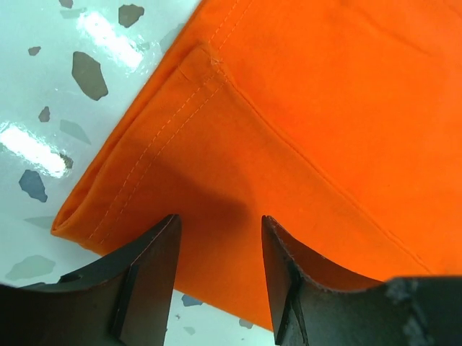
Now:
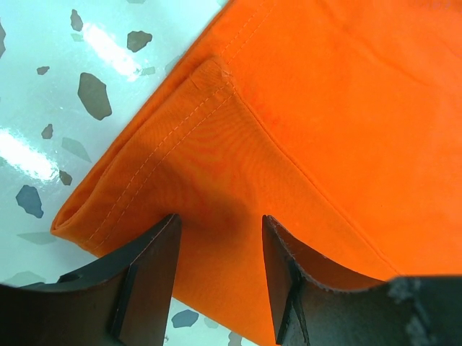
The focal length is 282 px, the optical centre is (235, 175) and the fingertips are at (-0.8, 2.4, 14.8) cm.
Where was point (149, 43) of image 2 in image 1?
[141, 17]
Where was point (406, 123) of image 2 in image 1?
[413, 97]
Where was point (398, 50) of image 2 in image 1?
[402, 19]
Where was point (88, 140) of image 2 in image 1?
[86, 121]
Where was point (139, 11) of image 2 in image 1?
out of view
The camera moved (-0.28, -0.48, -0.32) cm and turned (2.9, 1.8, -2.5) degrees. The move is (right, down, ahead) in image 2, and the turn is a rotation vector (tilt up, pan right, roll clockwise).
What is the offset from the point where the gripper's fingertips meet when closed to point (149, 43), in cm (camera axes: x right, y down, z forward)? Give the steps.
Same point in image 1: (141, 17)
Lens distortion: small
Corrected for the turn = (141, 17) rotated by (-2.9, -1.8, 2.5) degrees = (140, 30)
Parallax in y = 30 - 43 = -13 px
Pixels from centre = 30 - 175 = -145 px
Depth = (focal length * move down - pixels from centre * move ahead) / parallax = (282 * (-0.48) - (-145) * (-0.32)) / (-13) = (-135.36 - 46.4) / (-13) = -181.76 / (-13) = 14.0 cm
Right of the camera = (x - centre x) * depth / focal length = (149 - 235) * 14.0 / 282 = -4.3 cm
Down from the camera = (y - centre y) * depth / focal length = (43 - 175) * 14.0 / 282 = -6.6 cm
From the fingertips = (right, down, depth) - fingertips = (-4.3, -6.6, 14.0) - (-0.8, 2.4, 14.8) = (-3.5, -9.0, -0.8) cm
Between the fingers? no
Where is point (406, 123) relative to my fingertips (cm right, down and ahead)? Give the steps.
Same point in image 1: (413, 97)
Lens distortion: small
Corrected for the turn = (413, 97) rotated by (-2.9, -1.8, 2.5) degrees = (402, 121)
Parallax in x = 402 - 406 = -4 px, too small to triangulate
Estimated depth ~ 19.7 cm
Right of the camera ~ 12.1 cm
Down from the camera ~ -3.7 cm
From the fingertips = (right, down, depth) - fingertips = (12.1, -3.7, 19.7) - (-0.8, 2.4, 14.8) = (12.9, -6.1, 4.9) cm
Between the fingers? no
